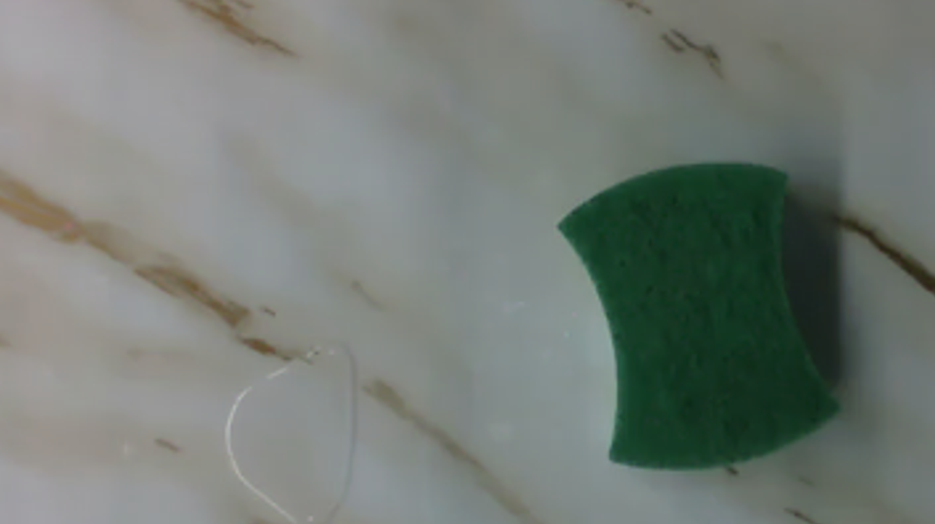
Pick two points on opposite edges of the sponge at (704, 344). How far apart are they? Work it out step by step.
Physical size ≈ 9.9 cm
Edge pixels: (665, 169), (730, 461)
Size in the image = sqrt((730 - 665)^2 + (461 - 169)^2) = 299 px
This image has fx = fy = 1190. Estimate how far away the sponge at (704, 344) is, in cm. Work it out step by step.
Depth = focal length * physical size / size in the image = 1190 * 9.9 / 299 = 39.4 cm
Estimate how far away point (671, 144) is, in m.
0.425
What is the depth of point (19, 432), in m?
0.421
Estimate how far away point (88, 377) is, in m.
0.421
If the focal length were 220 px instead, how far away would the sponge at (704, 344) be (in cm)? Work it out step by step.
Depth = focal length * physical size / size in the image = 220 * 9.9 / 299 = 7.3 cm
